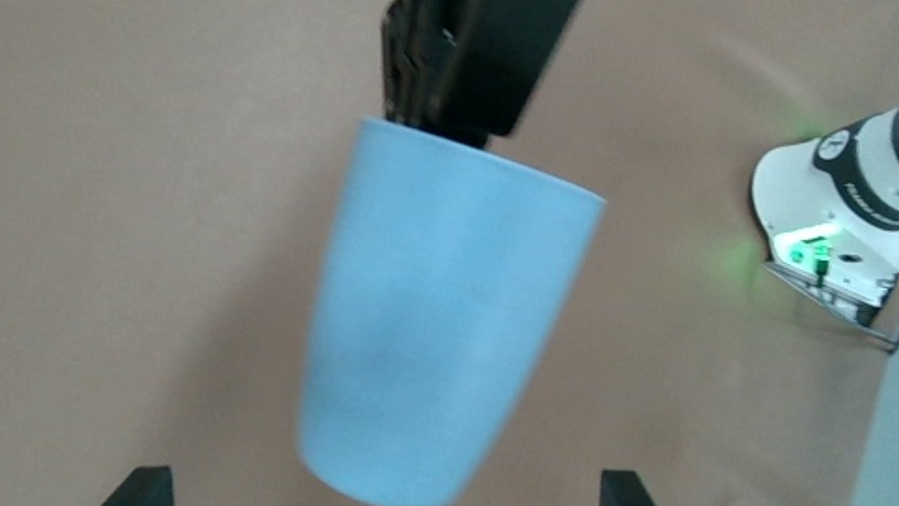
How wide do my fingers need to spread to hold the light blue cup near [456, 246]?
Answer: Looks like 2.8 inches.
